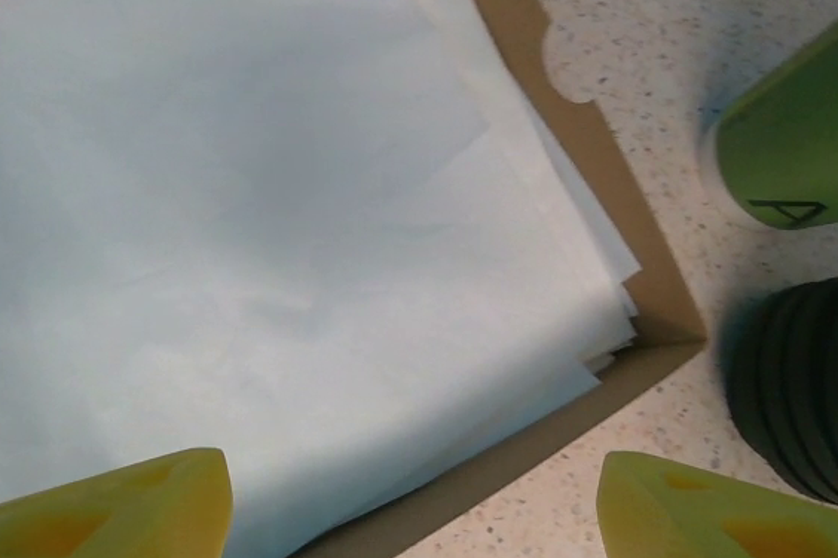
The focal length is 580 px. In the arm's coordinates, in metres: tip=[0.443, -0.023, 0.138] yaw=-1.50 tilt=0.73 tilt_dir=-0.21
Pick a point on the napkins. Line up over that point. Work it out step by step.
Napkins: pixel (228, 209)
Going straight down, the gripper lands at: (340, 440)
Offset right in the picture ~ -0.040 m
Offset up in the picture ~ 0.073 m
Picture right, in the arm's axes = (cos(yaw), sin(yaw)) = (cos(-1.50), sin(-1.50)) = (0.071, -0.997)
Picture up, in the arm's axes = (-sin(yaw), cos(yaw)) = (0.997, 0.071)
Move = offset right * picture right + offset up * picture up = -0.040 * (0.071, -0.997) + 0.073 * (0.997, 0.071) = (0.070, 0.045) m
Goal = tip + move = (0.443, -0.023) + (0.070, 0.045) = (0.513, 0.022) m
Length of the move = sqrt(0.070**2 + 0.045**2) = 0.083 m
Lined up to begin with (within 0.02 m)? 0.083 >= 0.02, so no
